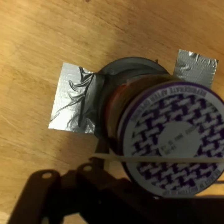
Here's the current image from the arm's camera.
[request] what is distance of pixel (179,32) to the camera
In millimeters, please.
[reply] 242 millimeters
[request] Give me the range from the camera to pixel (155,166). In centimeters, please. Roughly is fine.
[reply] 12 centimeters
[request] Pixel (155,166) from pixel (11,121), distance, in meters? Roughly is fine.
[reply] 0.18 meters
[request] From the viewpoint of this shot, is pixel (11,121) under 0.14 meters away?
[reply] no
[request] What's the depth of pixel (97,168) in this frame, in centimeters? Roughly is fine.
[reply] 11 centimeters
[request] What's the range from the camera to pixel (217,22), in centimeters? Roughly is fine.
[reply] 24 centimeters
